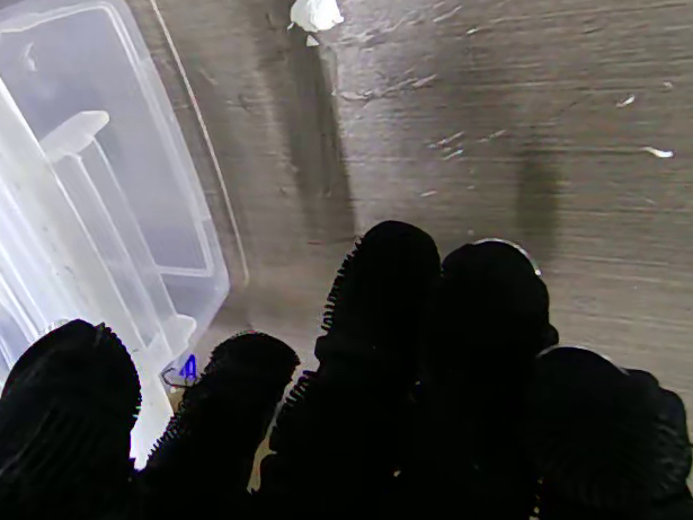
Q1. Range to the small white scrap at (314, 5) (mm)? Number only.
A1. 139

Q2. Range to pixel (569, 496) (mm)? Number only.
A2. 96

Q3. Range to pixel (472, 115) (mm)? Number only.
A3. 144

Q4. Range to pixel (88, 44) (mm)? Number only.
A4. 157

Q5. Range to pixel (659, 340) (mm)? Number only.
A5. 165

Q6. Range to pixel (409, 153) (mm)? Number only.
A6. 156

